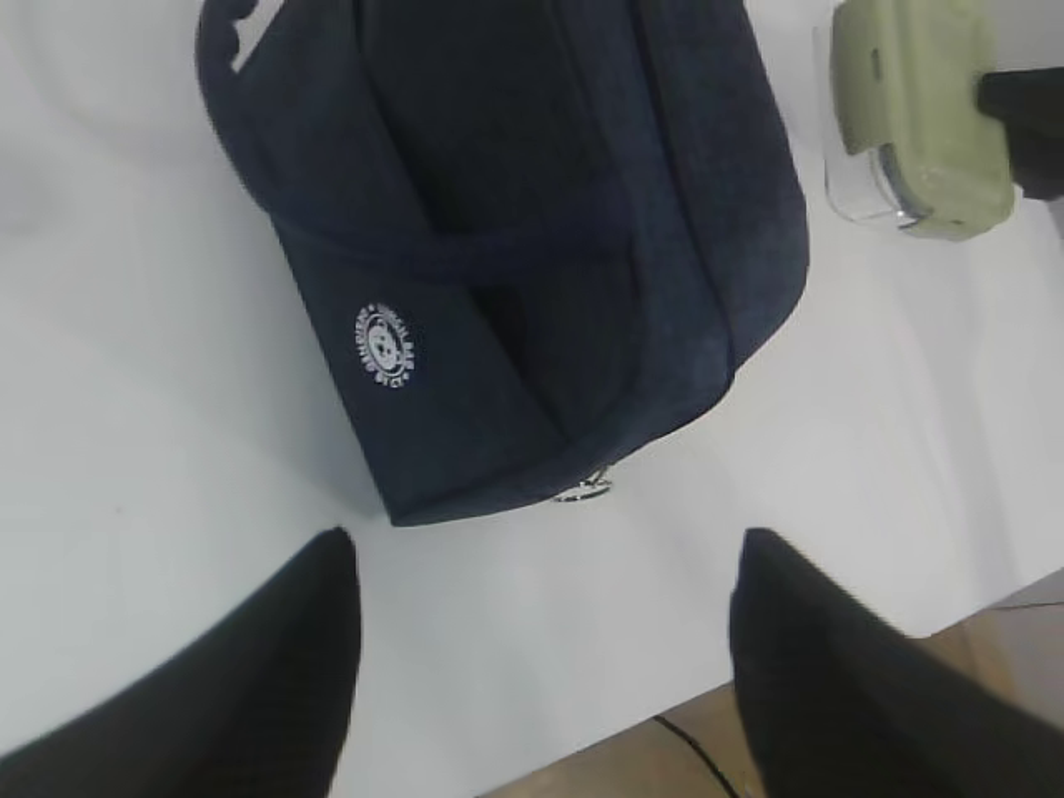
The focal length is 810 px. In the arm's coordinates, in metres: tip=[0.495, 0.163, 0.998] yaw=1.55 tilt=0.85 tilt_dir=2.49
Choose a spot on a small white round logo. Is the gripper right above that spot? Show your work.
Small white round logo: at (388, 344)
Spot straight below the gripper: (250, 606)
Offset right in the image ≈ 0.010 m
Offset up in the image ≈ 0.065 m
Image right, in the arm's axes = (cos(yaw), sin(yaw)) = (cos(1.55), sin(1.55)) = (0.021, 1.000)
Image up, in the arm's axes = (-sin(yaw), cos(yaw)) = (-1.000, 0.021)
Move = offset right × image right + offset up × image up = 0.010 × (0.021, 1.000) + 0.065 × (-1.000, 0.021) = (-0.065, 0.011) m
Target = tip + move = (0.495, 0.163) + (-0.065, 0.011) = (0.430, 0.174) m
Distance to move = √((-0.065)² + 0.011²) = 0.066 m
Lined up (within 0.02 m)? 0.066 ≥ 0.02, so no
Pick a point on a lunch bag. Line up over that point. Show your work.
Lunch bag: at (501, 250)
Spot straight below the gripper: (250, 606)
Offset right in the image ≈ 0.005 m
Offset up in the image ≈ 0.066 m
Image right, in the arm's axes = (cos(yaw), sin(yaw)) = (cos(1.55), sin(1.55)) = (0.021, 1.000)
Image up, in the arm's axes = (-sin(yaw), cos(yaw)) = (-1.000, 0.021)
Move = offset right × image right + offset up × image up = 0.005 × (0.021, 1.000) + 0.066 × (-1.000, 0.021) = (-0.066, 0.006) m
Target = tip + move = (0.495, 0.163) + (-0.066, 0.006) = (0.429, 0.169) m
Distance to move = √((-0.066)² + 0.006²) = 0.066 m
Already lined up (within 0.02 m)? 0.066 ≥ 0.02, so no
